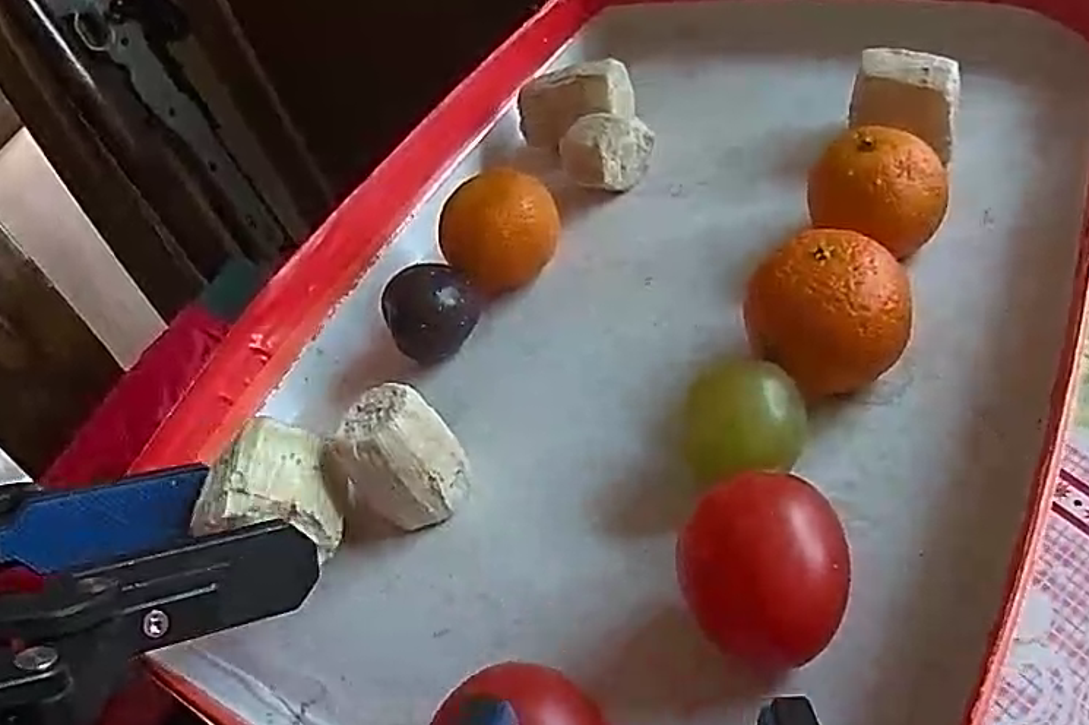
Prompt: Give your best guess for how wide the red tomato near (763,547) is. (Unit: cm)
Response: approximately 2.9cm

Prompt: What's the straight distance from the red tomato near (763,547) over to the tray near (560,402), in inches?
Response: approximately 3.5in

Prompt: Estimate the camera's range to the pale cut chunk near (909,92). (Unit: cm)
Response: approximately 22.1cm

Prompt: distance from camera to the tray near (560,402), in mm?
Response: approximately 216mm

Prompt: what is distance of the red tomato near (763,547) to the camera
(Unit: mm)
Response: approximately 143mm

